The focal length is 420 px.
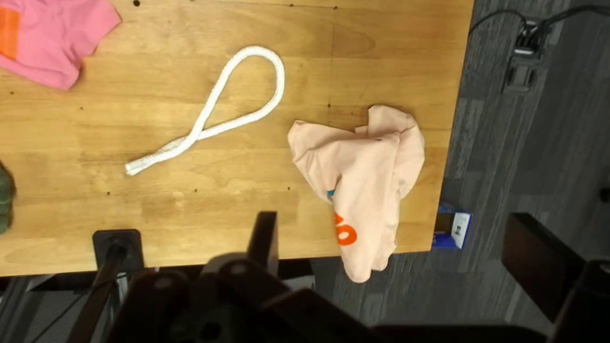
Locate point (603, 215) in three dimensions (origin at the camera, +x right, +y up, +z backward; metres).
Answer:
(1.502, -0.220, -2.107)

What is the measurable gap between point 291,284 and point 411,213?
1.776 feet

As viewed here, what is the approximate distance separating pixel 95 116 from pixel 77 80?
0.188 ft

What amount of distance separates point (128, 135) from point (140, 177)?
0.07 metres

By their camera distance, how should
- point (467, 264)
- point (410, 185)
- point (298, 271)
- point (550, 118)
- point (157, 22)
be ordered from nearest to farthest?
point (157, 22) → point (410, 185) → point (298, 271) → point (550, 118) → point (467, 264)

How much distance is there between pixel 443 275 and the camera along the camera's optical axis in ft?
6.87

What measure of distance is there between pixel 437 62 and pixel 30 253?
76.1cm

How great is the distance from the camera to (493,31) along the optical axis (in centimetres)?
164.7

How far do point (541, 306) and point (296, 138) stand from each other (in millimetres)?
592

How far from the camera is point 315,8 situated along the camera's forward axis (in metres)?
0.64

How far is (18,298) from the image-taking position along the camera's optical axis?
1261 millimetres

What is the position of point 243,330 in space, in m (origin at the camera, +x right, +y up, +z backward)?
(-0.017, -0.043, -0.115)

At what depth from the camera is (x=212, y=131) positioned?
679 millimetres

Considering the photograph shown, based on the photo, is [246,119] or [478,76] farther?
[478,76]

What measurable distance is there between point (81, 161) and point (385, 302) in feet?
5.72

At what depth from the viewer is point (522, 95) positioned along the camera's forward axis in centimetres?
177.6

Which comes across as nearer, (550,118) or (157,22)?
(157,22)

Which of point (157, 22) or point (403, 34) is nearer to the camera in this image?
point (157, 22)

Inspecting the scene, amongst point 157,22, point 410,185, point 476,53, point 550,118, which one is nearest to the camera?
point 157,22

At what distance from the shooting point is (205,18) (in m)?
0.62

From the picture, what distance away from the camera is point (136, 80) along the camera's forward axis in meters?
0.64

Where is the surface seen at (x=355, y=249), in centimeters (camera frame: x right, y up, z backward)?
(9.2, -14.1, -76.6)

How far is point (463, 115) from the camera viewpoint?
1.77 meters
